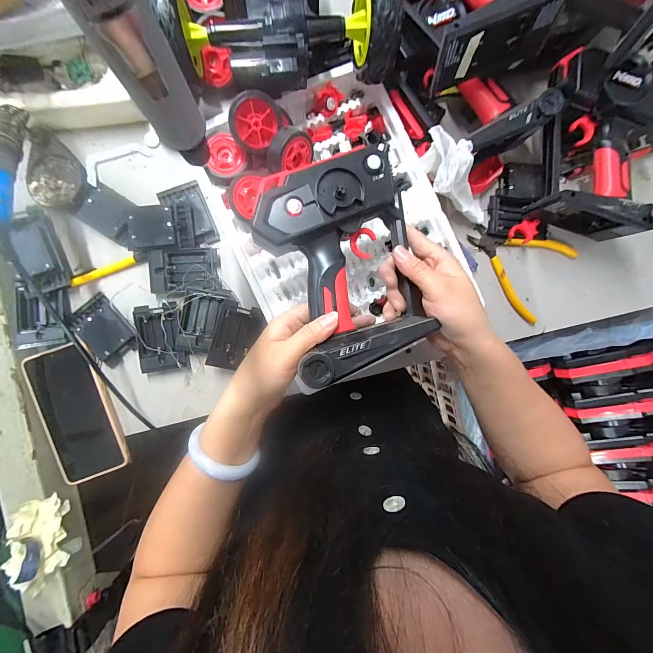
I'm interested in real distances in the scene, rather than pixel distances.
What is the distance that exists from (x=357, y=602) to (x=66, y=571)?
41.2 cm

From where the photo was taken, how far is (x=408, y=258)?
0.285m

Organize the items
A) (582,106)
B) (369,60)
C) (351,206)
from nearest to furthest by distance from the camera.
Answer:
(351,206) < (369,60) < (582,106)

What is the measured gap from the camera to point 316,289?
28.2 centimetres

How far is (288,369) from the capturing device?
0.854 feet

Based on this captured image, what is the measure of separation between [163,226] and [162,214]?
0.048 feet

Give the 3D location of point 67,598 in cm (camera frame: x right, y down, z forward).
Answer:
(-30.7, 32.3, 36.3)

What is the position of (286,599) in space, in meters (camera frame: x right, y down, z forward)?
(-0.021, 0.139, 0.155)

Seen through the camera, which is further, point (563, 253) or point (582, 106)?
point (563, 253)

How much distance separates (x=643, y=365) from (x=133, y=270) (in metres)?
0.789

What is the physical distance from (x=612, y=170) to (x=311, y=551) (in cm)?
51.6

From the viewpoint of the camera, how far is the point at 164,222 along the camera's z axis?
1.204 ft

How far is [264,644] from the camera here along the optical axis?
5.58 inches

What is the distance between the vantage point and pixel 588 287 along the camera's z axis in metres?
0.435

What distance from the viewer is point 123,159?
393mm

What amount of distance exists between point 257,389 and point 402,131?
0.352 m

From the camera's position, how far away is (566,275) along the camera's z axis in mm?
432

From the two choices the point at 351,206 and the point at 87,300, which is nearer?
the point at 351,206

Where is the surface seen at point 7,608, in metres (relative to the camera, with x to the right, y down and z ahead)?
(-0.368, 0.326, 0.353)

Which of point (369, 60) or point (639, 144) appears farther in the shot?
point (639, 144)

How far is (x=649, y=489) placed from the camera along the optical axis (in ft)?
1.754

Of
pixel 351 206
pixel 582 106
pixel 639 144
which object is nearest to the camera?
pixel 351 206

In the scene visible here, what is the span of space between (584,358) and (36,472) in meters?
0.839
